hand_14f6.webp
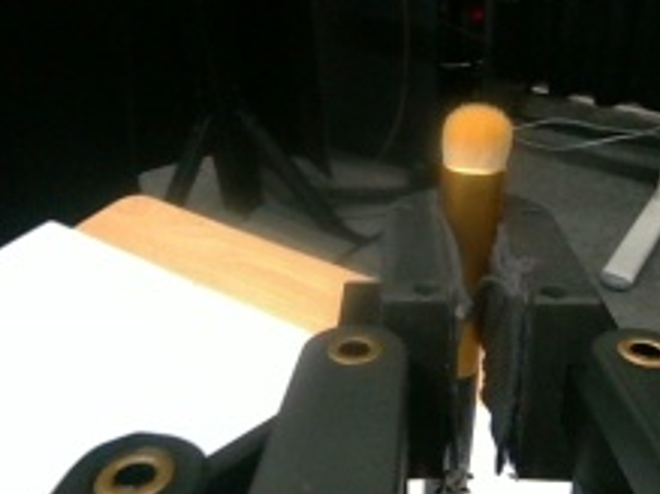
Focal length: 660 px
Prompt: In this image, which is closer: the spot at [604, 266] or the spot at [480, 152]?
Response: spot at [480, 152]

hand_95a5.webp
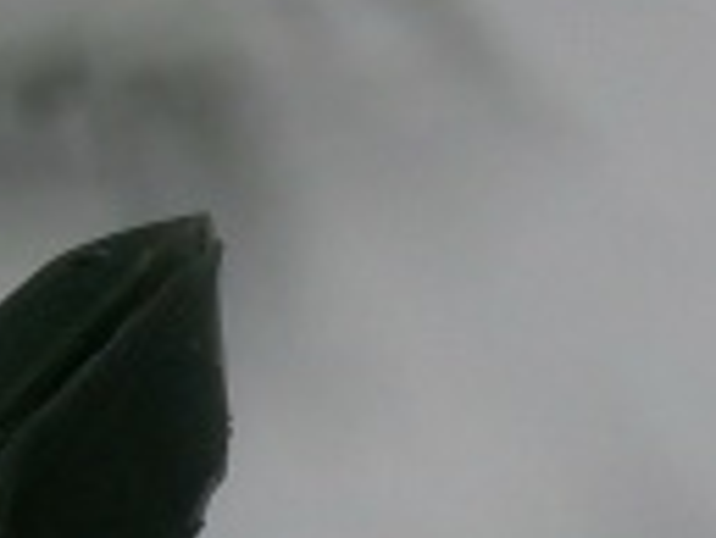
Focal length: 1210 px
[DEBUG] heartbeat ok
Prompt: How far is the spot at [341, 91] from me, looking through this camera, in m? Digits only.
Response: 0.383

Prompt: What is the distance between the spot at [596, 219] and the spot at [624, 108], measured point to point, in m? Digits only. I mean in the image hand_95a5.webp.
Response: 0.046

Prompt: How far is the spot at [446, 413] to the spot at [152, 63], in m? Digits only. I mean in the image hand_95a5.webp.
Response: 0.201

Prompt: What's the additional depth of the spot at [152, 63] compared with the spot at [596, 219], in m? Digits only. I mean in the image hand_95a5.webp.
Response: 0.120

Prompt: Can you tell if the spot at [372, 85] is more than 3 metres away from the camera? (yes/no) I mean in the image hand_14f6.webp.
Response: no

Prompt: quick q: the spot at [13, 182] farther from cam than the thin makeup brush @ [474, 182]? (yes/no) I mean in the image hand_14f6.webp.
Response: yes

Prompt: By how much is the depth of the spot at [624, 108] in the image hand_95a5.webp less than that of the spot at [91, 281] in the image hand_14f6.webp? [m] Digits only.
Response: 0.253

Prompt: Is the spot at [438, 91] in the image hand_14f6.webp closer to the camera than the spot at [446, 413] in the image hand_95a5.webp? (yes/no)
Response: no

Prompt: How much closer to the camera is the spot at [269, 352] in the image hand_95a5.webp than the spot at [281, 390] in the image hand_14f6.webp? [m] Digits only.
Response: 0.159

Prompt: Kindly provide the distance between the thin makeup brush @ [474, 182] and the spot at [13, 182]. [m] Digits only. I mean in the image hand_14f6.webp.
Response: 1.355

